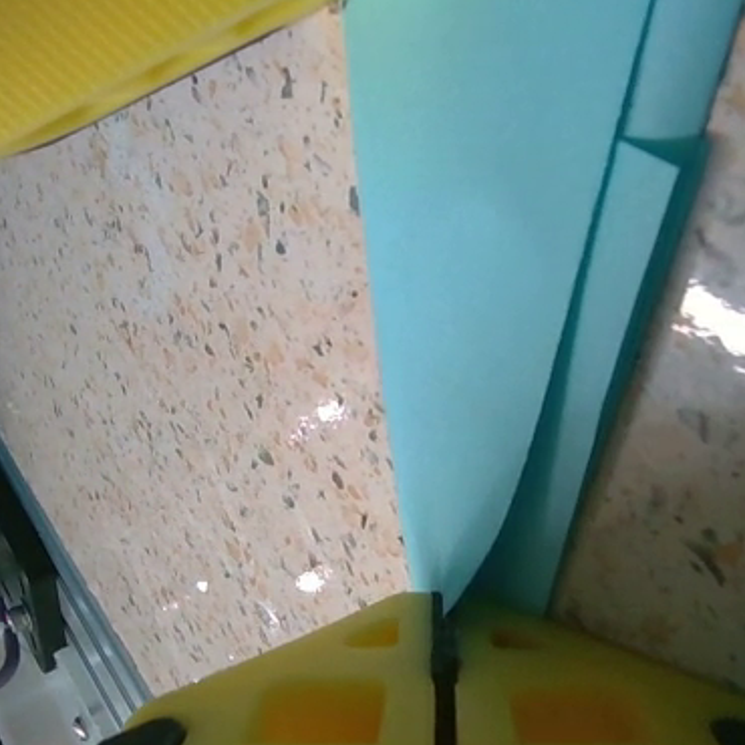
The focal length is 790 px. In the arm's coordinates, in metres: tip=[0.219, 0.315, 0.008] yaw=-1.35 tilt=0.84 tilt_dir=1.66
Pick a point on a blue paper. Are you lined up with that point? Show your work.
Blue paper: pixel (500, 39)
Where the gripper would land, going straight down: (466, 623)
Error right in the image ≈ 0.007 m
Error up in the image ≈ 0.065 m
Image right, in the arm's axes = (cos(yaw), sin(yaw)) = (cos(-1.35), sin(-1.35)) = (0.219, -0.976)
Image up, in the arm's axes = (-sin(yaw), cos(yaw)) = (0.976, 0.219)
Move = error right · image right + error up · image up = 0.007 · (0.219, -0.976) + 0.065 · (0.976, 0.219) = (0.065, 0.007) m
New position = tip + move = (0.219, 0.315) + (0.065, 0.007) = (0.284, 0.322) m
Length of the move = √(0.065² + 0.007²) = 0.065 m
Lined up (within 0.02 m)? 0.065 ≥ 0.02, so no
